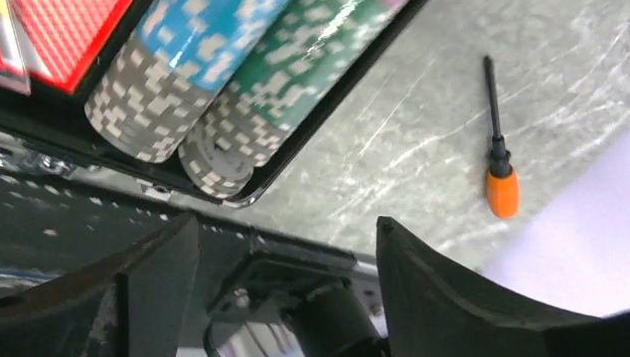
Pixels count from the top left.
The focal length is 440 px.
### Let me know whether the surface at <100, 233> is farther from the camera than 13 centimetres. (yes/no)
yes

### Would you say the surface at <257, 254> lies more than 41 centimetres from where the camera is? (yes/no)
no

### Nearer to camera: the surface at <185, 346>, or the surface at <105, 325>?
the surface at <105, 325>

### Please tell me the depth of the surface at <450, 84> as seen from the camera.
29.7 centimetres

